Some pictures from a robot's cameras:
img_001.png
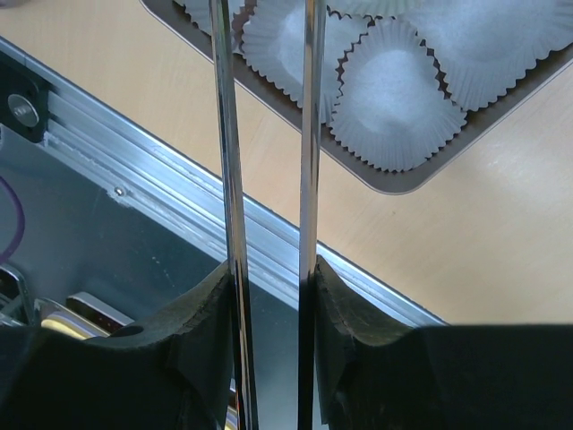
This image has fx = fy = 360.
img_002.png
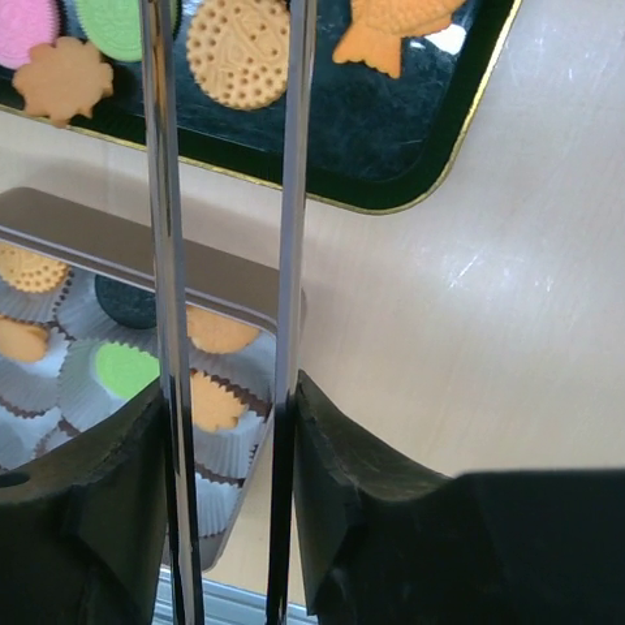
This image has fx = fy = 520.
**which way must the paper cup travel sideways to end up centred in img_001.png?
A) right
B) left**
B

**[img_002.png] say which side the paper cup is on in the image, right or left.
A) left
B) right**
A

